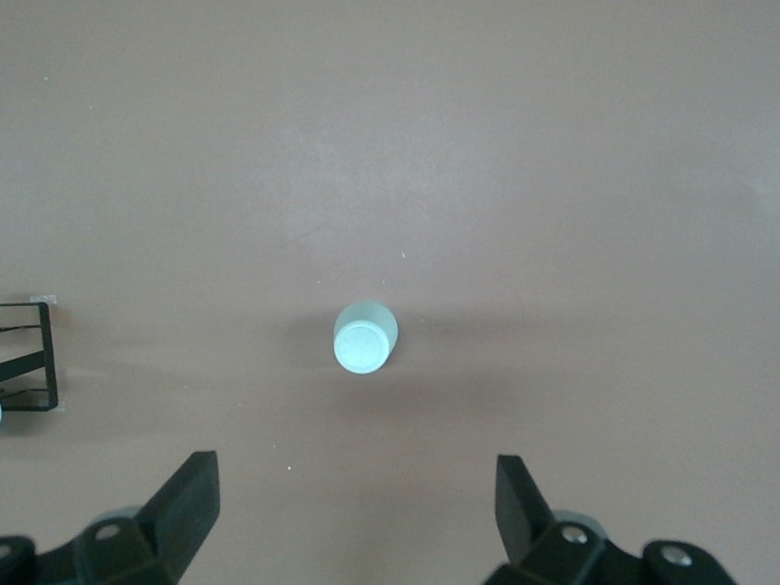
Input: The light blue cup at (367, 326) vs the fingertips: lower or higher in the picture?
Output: The light blue cup at (367, 326) is higher in the picture.
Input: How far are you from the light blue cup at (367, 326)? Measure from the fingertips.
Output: 32.0 cm, roughly.
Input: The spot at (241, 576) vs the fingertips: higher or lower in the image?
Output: In the image, the spot at (241, 576) appears lower than the fingertips.
